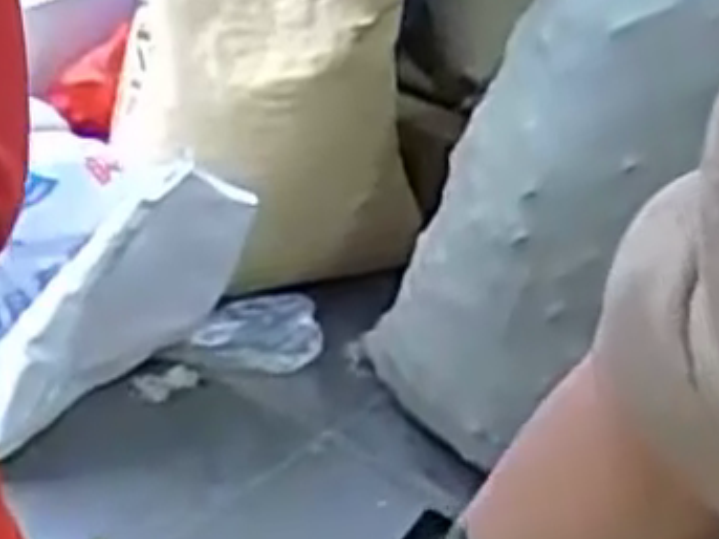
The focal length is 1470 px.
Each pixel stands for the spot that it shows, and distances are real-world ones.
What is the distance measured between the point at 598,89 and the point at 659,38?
65mm

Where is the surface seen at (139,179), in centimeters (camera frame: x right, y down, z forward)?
(-24.5, -10.0, 162.4)

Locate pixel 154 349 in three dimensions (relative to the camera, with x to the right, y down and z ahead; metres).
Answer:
(-0.236, 0.091, 1.682)

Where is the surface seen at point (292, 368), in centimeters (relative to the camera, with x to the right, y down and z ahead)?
(-8.0, 11.6, 174.1)

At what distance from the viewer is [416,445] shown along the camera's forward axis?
1581mm

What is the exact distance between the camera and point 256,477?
1539 millimetres

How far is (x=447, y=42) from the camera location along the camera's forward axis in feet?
6.673

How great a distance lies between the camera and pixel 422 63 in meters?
1.982

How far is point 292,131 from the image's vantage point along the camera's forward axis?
1.680 metres

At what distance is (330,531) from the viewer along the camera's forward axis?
1.516 meters

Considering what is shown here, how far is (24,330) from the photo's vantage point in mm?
1585

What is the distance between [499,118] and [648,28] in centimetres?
17.0

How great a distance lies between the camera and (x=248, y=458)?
158.4cm

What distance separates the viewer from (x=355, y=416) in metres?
1.674

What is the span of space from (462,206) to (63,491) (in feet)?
1.620

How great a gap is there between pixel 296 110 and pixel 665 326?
130.1 centimetres

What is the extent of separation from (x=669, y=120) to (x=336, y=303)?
2.190 ft
